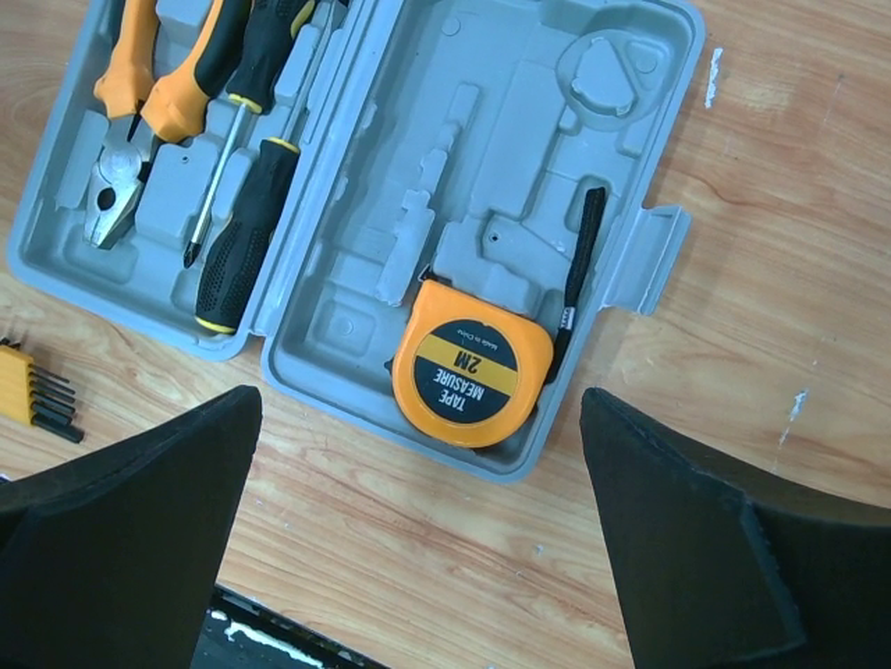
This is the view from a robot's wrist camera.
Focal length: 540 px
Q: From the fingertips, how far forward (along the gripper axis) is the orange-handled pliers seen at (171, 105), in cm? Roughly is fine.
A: 14 cm
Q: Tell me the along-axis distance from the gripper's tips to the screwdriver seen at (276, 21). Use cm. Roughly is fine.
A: 16 cm
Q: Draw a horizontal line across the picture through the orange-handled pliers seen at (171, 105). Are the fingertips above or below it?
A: below
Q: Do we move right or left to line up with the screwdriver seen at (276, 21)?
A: left
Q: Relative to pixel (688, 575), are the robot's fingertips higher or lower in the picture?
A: higher
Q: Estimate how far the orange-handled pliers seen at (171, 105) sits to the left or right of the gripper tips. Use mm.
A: left by 108 mm
